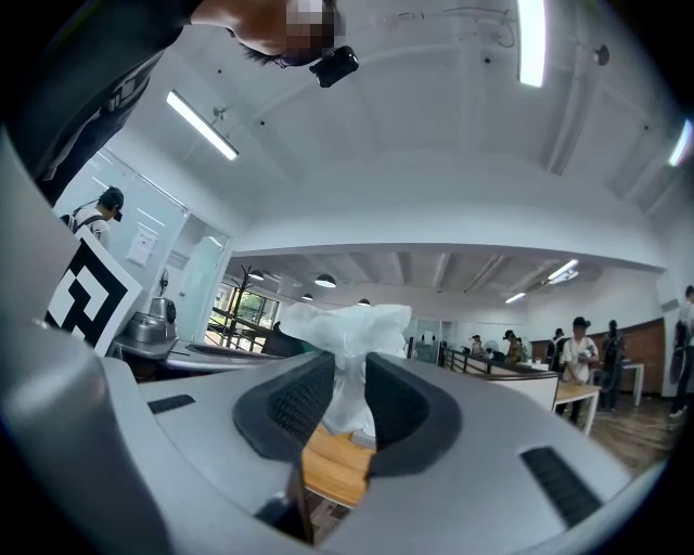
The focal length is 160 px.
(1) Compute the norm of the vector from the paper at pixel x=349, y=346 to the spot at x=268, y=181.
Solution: 368 cm
